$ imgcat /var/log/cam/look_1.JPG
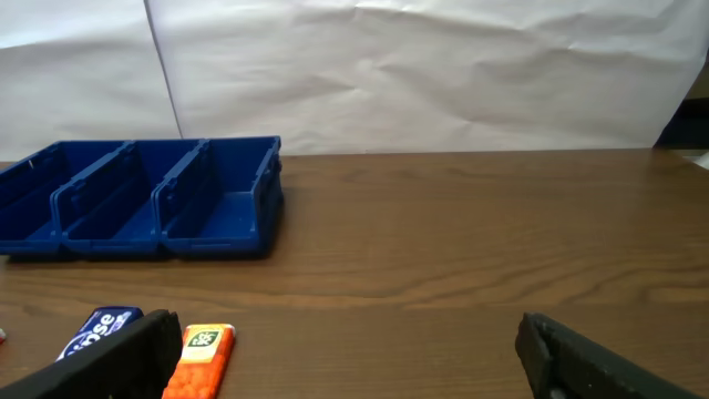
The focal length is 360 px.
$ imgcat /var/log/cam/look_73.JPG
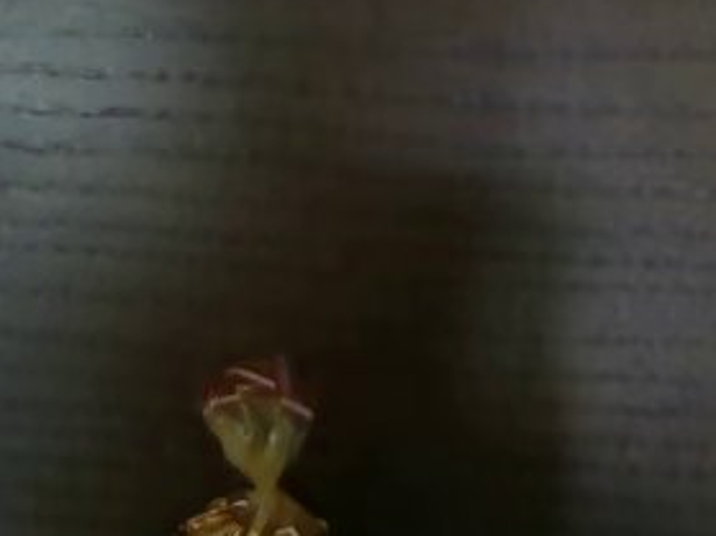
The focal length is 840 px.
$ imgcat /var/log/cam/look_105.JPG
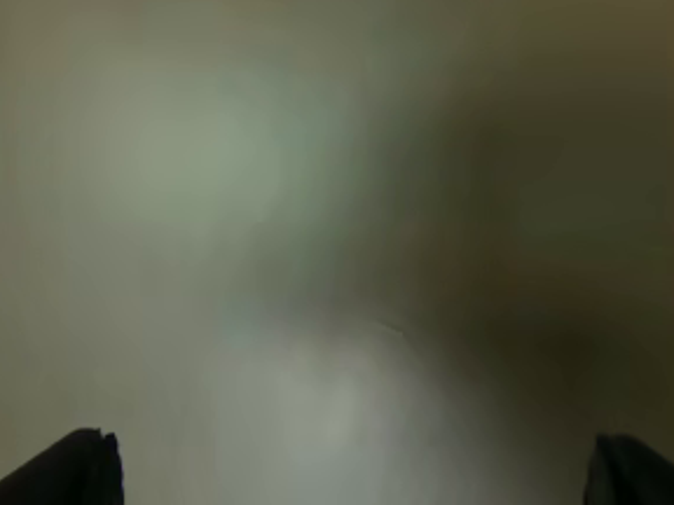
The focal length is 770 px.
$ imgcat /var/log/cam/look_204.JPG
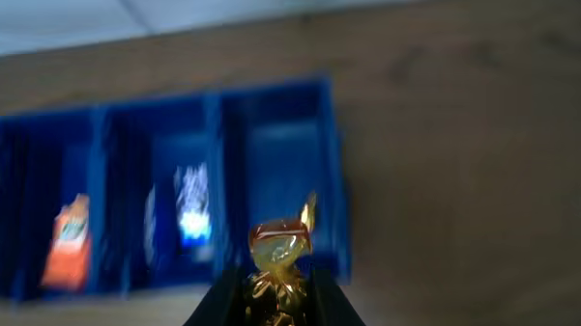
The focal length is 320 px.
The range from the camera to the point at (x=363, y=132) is 332 mm.
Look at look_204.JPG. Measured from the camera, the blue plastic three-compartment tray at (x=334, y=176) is 239 mm away.
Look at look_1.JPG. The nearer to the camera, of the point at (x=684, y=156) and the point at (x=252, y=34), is the point at (x=252, y=34).
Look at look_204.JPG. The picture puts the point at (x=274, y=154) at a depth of 326 mm.
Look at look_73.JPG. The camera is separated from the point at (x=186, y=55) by 84 mm.
